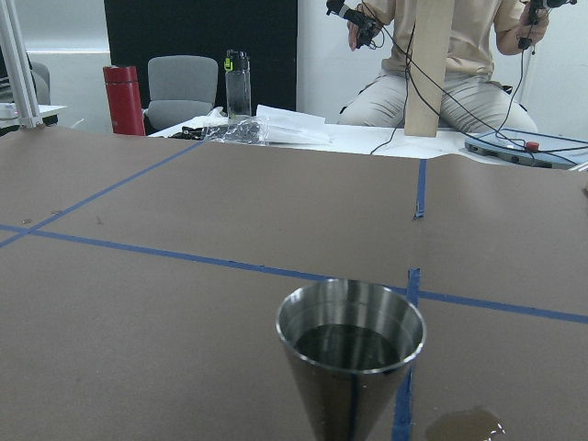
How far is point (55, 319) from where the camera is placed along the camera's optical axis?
324mm

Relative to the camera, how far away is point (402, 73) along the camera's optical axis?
157.7 cm

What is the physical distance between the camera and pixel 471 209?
51.2 cm

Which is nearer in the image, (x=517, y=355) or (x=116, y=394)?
(x=116, y=394)

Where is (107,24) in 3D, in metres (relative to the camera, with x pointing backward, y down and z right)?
(-2.577, -1.202, -1.129)

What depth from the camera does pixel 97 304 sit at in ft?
1.12

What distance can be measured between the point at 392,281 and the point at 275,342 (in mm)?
126

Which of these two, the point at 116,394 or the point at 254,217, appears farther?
the point at 254,217

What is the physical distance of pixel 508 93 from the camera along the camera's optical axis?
4.935 feet

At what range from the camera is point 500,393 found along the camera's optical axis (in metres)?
0.26

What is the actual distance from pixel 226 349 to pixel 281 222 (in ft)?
0.69

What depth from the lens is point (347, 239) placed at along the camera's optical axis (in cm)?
44.3

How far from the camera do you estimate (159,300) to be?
34.5 centimetres

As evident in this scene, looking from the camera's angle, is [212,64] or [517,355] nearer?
[517,355]

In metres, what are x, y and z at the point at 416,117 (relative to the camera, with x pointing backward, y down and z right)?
(-1.246, -0.309, 0.356)

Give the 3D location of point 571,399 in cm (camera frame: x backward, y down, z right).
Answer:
(-25.4, 10.5, 16.6)

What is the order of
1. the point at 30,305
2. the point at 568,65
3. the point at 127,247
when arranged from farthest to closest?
the point at 568,65, the point at 127,247, the point at 30,305

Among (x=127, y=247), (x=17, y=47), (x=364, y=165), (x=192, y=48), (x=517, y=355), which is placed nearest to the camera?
(x=517, y=355)

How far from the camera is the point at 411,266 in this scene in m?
0.39

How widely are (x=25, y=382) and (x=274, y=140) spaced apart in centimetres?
95.8

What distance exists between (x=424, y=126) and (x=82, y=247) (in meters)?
1.06

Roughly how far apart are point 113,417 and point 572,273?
15.14 inches

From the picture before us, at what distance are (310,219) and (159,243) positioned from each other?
0.17 meters
